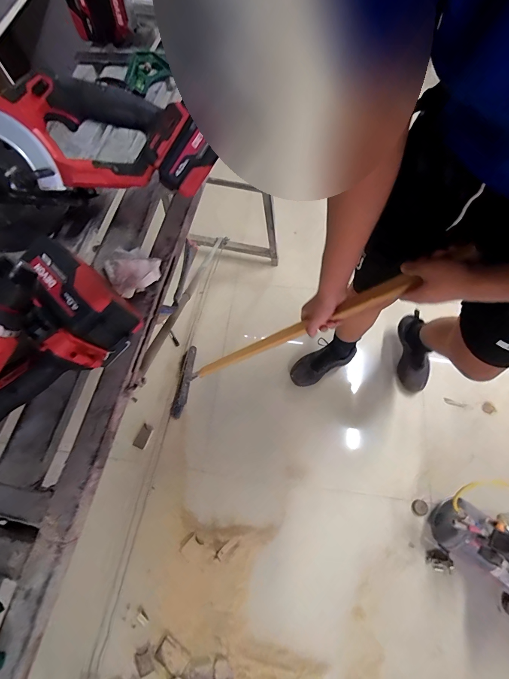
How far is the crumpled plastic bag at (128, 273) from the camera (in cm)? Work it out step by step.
Endpoints: (103, 272), (160, 272)
Real size: about 7.2 cm
Size in pixels = 160 - 103 = 57 px
Focal length: about 310 px
Distance from the camera = focal length * real size / size in pixels = 310 * 7.2 / 57 = 39.2 cm
